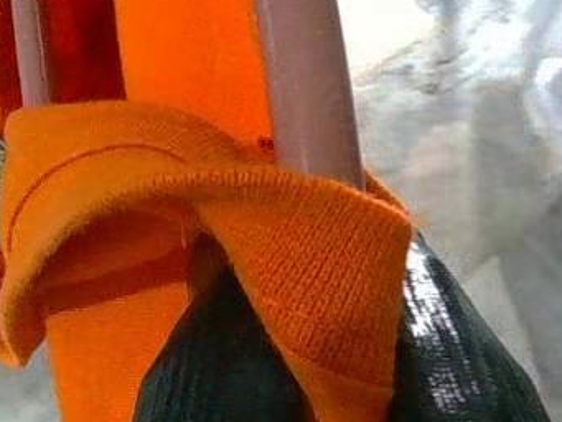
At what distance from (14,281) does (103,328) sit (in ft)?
0.06

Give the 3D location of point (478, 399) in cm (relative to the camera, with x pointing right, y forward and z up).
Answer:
(1.7, 5.7, -1.6)

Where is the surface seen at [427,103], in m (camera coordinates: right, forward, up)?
(0.201, 0.924, 0.148)

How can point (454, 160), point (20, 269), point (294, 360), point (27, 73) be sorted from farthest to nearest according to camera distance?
point (454, 160), point (27, 73), point (20, 269), point (294, 360)

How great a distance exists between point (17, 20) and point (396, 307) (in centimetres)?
11.1

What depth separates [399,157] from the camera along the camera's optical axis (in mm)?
877

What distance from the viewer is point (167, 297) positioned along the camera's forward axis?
0.315 feet

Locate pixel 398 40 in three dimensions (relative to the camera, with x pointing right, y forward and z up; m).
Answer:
(0.170, 0.981, 0.248)

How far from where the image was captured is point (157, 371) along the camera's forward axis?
62mm

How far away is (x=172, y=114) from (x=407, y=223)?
36mm

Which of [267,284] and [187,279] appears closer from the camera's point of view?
[267,284]

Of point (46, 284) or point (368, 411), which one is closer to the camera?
point (368, 411)

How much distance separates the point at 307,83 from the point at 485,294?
0.77m

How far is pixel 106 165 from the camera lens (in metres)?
0.08

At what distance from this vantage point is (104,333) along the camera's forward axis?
3.98 inches

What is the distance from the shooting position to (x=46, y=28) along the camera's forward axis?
0.14 m

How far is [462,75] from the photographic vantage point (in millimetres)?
953

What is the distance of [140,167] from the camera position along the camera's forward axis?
0.228 feet

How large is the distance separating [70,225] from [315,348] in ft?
0.11

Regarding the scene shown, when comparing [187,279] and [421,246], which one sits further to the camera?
[187,279]

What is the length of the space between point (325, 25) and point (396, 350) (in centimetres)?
3.5

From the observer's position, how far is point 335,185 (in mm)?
61

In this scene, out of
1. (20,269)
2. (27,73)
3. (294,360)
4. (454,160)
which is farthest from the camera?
(454,160)
